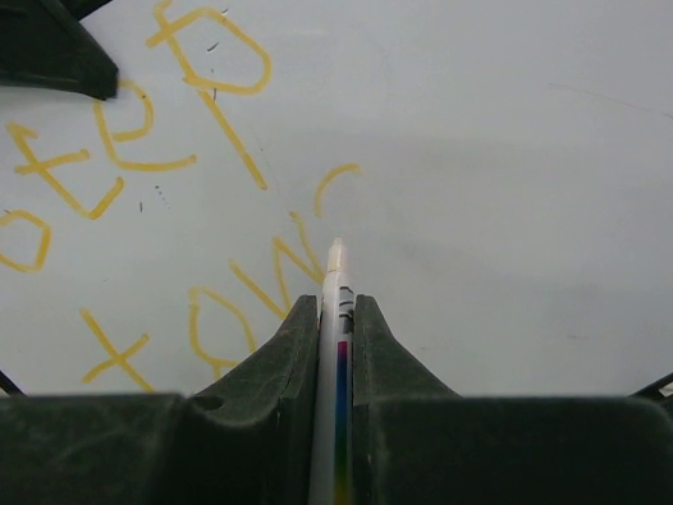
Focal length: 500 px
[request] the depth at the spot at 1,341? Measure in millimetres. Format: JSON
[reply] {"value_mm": 242}
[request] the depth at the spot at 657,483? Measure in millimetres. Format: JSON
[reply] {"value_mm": 31}
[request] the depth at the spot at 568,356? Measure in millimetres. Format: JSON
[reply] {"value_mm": 257}
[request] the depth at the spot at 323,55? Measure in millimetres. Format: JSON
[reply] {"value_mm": 206}
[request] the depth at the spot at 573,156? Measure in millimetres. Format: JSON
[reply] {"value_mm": 236}
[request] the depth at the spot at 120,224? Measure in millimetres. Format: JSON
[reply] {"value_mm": 231}
